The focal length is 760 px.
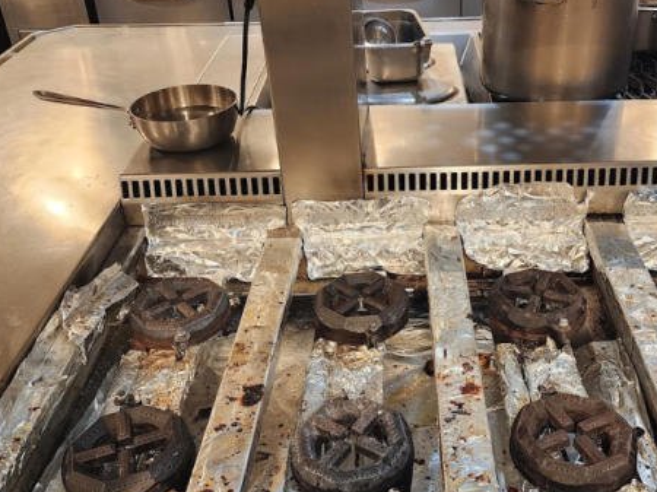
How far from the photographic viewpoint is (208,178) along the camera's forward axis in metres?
1.41

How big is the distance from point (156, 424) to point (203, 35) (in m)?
1.51

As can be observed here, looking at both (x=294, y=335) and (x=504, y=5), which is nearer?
(x=294, y=335)

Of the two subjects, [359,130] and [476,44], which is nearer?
[359,130]

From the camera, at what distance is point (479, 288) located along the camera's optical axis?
4.22 ft

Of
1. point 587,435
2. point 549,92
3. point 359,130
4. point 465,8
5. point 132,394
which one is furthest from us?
point 465,8

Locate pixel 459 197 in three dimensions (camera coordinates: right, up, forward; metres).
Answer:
(0.24, 0.09, 1.35)

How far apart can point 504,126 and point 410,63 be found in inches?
13.4

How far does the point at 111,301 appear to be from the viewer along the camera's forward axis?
1212mm

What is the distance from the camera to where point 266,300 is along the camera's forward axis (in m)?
1.18

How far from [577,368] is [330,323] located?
372mm

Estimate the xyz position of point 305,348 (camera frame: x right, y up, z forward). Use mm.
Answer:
(-35, -163, 1207)

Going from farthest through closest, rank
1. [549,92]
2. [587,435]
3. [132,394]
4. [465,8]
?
[465,8] → [549,92] → [132,394] → [587,435]

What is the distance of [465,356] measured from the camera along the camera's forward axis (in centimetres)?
103

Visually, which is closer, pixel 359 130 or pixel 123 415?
pixel 123 415

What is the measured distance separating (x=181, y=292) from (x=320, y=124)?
0.36 m

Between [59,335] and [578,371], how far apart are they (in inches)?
30.0

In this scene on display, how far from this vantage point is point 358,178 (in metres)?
1.35

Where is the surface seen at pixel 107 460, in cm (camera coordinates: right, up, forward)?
(-28, -27, 96)

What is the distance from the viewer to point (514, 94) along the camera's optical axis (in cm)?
161

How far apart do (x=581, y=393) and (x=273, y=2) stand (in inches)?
29.7

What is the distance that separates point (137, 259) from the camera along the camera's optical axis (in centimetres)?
138

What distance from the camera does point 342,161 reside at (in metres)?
1.34
